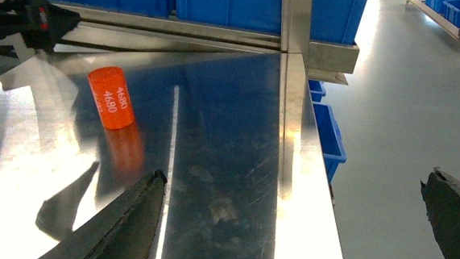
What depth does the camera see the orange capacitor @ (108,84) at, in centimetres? The camera sees the orange capacitor @ (108,84) at a depth of 44.8 cm.
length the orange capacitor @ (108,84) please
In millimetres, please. Measured along its longest side, the orange capacitor @ (108,84) is about 91 mm.
